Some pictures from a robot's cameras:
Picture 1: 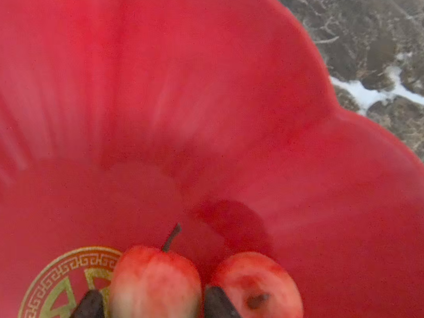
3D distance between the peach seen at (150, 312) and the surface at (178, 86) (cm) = 7.6
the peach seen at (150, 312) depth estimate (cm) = 8.5
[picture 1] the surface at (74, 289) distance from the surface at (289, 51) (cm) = 12.1
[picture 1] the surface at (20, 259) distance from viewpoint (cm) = 9.7
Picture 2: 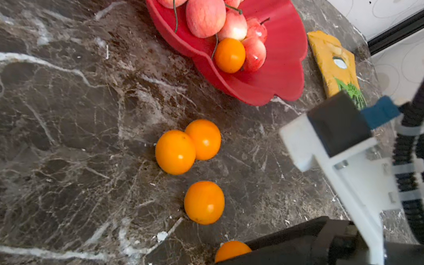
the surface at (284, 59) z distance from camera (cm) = 35.1
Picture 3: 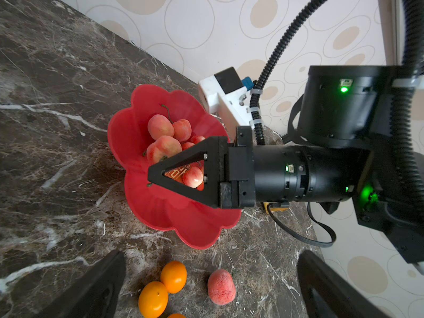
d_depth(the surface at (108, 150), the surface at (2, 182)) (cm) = 8.2
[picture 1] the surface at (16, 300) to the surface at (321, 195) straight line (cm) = 12.9
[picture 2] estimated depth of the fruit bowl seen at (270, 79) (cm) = 33.0
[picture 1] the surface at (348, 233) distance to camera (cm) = 11.4
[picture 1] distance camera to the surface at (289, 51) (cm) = 9.8
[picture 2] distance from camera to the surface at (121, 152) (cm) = 20.2
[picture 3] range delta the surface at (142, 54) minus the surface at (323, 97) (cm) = 23.0
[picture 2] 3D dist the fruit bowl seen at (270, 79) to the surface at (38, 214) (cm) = 26.7
